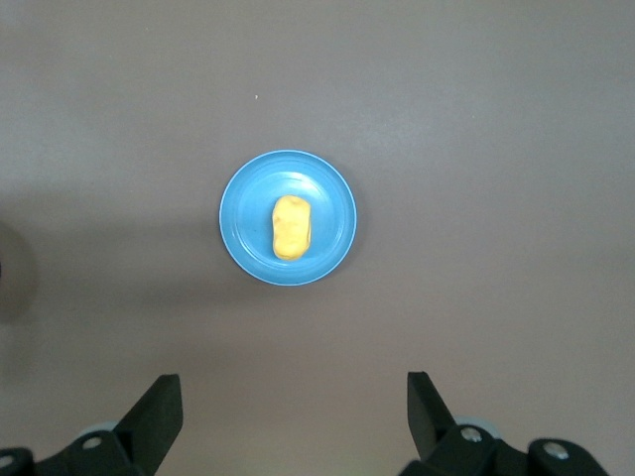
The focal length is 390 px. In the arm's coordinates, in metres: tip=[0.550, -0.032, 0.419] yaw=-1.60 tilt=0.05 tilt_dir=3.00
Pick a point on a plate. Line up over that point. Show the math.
Plate: pixel (238, 213)
Where the gripper would land: (311, 233)
Gap right in the picture ≈ -0.106 m
Gap up in the picture ≈ 0.032 m
Picture right, in the arm's axes = (cos(yaw), sin(yaw)) = (cos(-1.60), sin(-1.60)) = (-0.029, -1.000)
Picture up, in the arm's axes = (-sin(yaw), cos(yaw)) = (1.000, -0.029)
Move = gap right × picture right + gap up × picture up = -0.106 × (-0.029, -1.000) + 0.032 × (1.000, -0.029) = (0.035, 0.105) m
Goal = tip + move = (0.550, -0.032) + (0.035, 0.105) = (0.585, 0.073) m
Distance to move = √(0.035² + 0.105²) = 0.111 m
Lined up before the move (within 0.02 m)? 0.111 ≥ 0.02, so no
